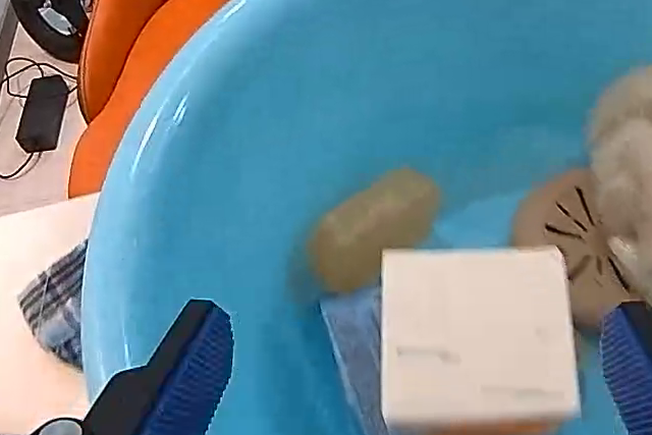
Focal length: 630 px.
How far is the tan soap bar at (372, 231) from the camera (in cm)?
25.4
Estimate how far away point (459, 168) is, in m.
0.28
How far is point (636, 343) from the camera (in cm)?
9.5
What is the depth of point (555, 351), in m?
0.17
